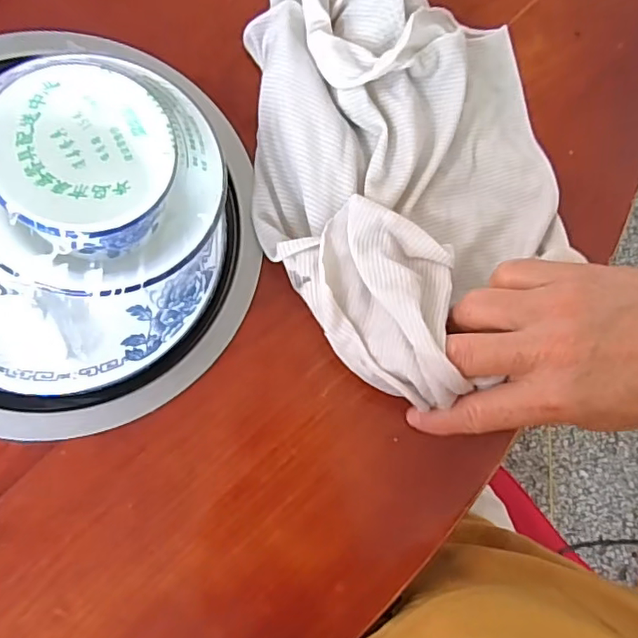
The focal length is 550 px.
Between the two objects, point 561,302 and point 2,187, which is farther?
point 561,302

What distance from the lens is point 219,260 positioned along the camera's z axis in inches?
11.12

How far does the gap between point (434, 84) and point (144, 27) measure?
0.168 meters

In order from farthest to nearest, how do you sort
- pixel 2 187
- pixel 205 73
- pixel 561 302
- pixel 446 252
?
pixel 205 73
pixel 446 252
pixel 561 302
pixel 2 187

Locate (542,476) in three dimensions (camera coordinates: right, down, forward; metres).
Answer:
(0.443, 0.315, 1.078)

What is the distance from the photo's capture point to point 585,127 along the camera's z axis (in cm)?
34.5

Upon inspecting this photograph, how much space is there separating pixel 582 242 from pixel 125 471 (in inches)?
11.35

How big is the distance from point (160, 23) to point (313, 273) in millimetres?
178

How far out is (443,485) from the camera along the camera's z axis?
0.965ft

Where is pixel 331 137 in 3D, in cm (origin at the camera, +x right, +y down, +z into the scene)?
(0.7, -9.4, 29.8)

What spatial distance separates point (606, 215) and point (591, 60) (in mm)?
100

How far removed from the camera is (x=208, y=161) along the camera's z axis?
0.840 feet

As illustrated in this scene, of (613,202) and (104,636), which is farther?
(613,202)

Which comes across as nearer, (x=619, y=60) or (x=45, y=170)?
(x=45, y=170)

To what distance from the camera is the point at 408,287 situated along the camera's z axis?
0.873ft

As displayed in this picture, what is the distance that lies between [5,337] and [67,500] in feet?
0.279

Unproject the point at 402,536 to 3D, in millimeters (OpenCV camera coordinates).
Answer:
(45, 117, 287)

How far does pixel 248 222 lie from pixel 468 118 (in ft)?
0.458

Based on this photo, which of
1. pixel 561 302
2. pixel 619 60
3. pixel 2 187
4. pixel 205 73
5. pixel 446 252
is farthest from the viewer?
pixel 619 60

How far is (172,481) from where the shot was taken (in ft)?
0.912

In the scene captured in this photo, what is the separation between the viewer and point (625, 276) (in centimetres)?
24.7

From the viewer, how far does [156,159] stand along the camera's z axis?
0.236m

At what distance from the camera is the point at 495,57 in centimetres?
34.4
